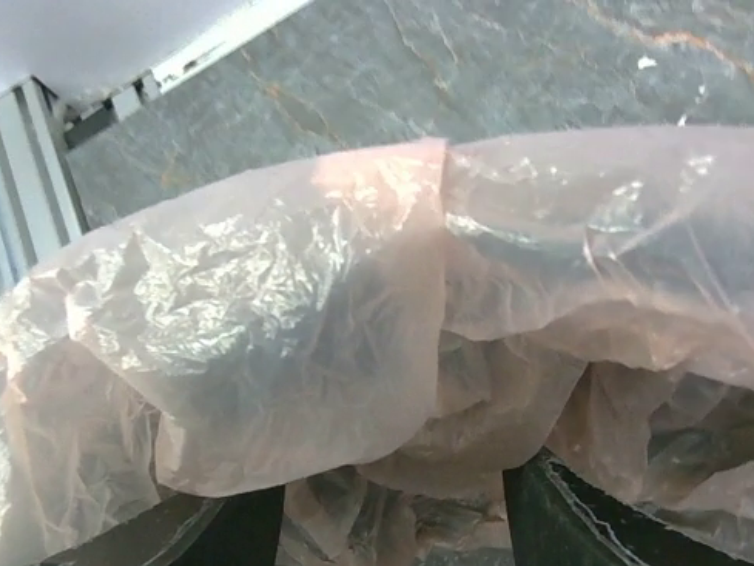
<question>Is the target, the trash bag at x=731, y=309, left or right of where the fingers are?</question>
<answer>right</answer>
<question>Quick one: depth of the trash bag, in inches? Round it. Digits only.</question>
<answer>4</answer>
